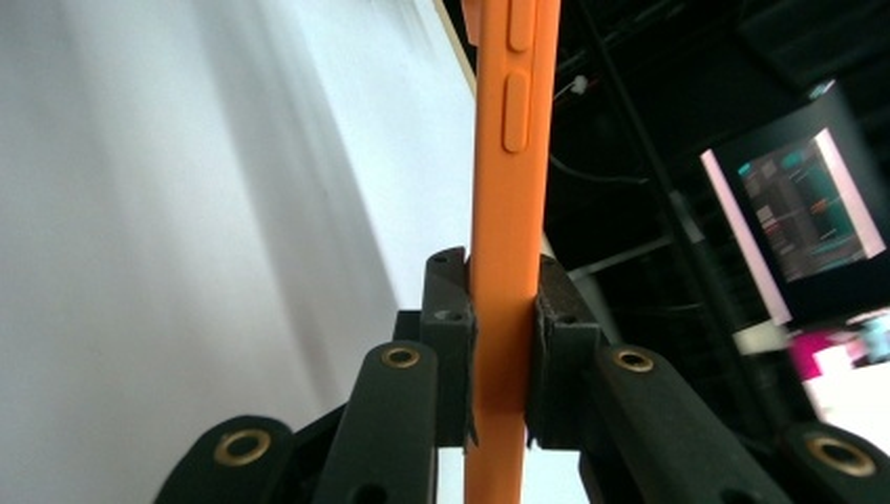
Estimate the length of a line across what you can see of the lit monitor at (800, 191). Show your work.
True span ~ 56.5 cm
Edges: (770, 125), (855, 312)
Apparent span = sqrt((855 - 770)**2 + (312 - 125)**2) = 205 px
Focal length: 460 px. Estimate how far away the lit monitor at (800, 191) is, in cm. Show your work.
Distance from the camera = focal length * true span / apparent span = 460 * 56.5 / 205 = 126.8 cm
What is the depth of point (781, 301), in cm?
131.0
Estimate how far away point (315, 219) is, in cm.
19.8
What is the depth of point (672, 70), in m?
1.359
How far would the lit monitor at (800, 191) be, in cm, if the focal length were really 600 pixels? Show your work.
Distance from the camera = focal length * true span / apparent span = 600 * 56.5 / 205 = 165.4 cm
